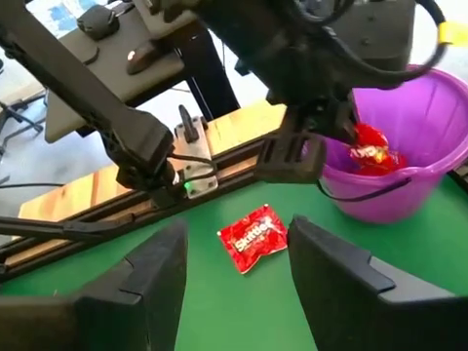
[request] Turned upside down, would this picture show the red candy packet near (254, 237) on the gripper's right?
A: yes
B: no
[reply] B
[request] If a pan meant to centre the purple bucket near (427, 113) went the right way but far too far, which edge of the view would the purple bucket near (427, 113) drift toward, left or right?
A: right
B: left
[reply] B
